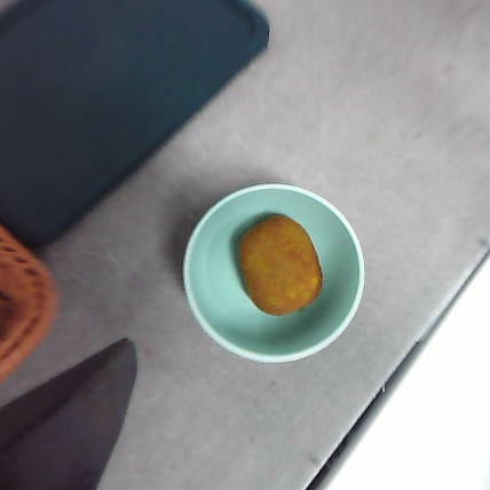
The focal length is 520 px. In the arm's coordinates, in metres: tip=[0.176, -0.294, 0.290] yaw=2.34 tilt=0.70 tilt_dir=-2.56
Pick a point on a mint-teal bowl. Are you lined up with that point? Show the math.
Mint-teal bowl: at (259, 336)
Where the gripper would land if lowered vertically: (266, 383)
Offset right in the picture ≈ -0.008 m
Offset up in the picture ≈ 0.031 m
Picture right, in the arm's axes = (cos(yaw), sin(yaw)) = (cos(2.34), sin(2.34)) = (-0.696, 0.718)
Picture up, in the arm's axes = (-sin(yaw), cos(yaw)) = (-0.718, -0.696)
Move = offset right * picture right + offset up * picture up = -0.008 * (-0.696, 0.718) + 0.031 * (-0.718, -0.696) = (-0.017, -0.027) m
New position = tip + move = (0.176, -0.294) + (-0.017, -0.027) = (0.159, -0.321) m
Distance to move = sqrt((-0.017)^2 + (-0.027)^2) = 0.032 m
Lined up (within 0.02 m)? 0.032 >= 0.02, so no
